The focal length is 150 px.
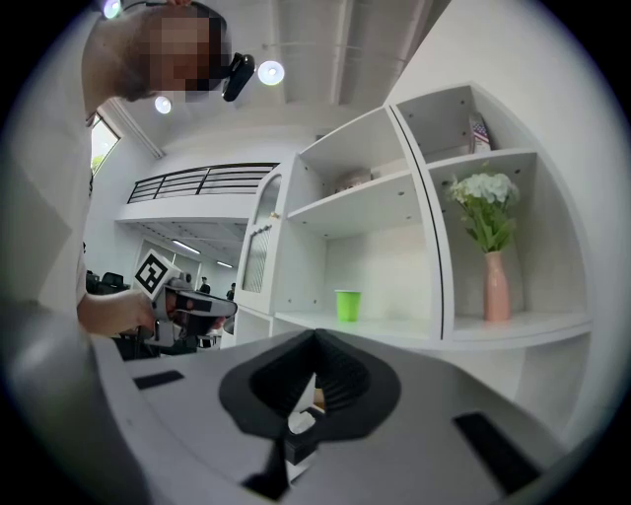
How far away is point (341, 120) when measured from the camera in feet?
9.424

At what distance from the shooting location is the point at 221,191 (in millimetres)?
2511

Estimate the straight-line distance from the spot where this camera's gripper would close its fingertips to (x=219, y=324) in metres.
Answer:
0.264

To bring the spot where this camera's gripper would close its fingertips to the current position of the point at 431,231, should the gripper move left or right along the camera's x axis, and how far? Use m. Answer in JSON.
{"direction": "right", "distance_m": 0.199}

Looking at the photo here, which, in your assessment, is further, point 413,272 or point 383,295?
point 383,295

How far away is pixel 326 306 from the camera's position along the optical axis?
0.582 metres

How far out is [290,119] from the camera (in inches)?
112.53

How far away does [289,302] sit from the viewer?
0.465 meters

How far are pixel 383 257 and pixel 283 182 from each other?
46.9cm

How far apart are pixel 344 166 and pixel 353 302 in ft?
1.881

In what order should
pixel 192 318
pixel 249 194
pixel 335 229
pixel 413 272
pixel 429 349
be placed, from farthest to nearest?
1. pixel 249 194
2. pixel 335 229
3. pixel 413 272
4. pixel 192 318
5. pixel 429 349

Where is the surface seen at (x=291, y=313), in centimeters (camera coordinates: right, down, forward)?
(-7.6, 18.2, 42.6)

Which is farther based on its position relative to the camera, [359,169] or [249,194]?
[249,194]

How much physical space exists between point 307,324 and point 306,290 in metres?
0.206

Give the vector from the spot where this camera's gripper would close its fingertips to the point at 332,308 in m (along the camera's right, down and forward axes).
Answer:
(0.070, 0.165, 0.455)

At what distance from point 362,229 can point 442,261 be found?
0.352 meters

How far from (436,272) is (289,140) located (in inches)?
150.74

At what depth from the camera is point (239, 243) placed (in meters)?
3.374

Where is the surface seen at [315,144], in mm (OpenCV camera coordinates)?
(-6, -432, 519)

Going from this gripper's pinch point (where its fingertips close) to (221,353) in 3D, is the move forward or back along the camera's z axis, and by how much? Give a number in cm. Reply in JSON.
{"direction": "back", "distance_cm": 4.5}

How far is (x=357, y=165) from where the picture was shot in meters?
0.593

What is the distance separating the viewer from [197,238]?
11.045 feet

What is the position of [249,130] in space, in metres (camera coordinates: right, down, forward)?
(-1.636, -2.997, 2.876)

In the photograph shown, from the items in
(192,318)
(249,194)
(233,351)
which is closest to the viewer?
(233,351)

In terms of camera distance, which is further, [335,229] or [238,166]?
[238,166]

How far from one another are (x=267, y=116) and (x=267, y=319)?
4448 millimetres

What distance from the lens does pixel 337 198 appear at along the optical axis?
371mm
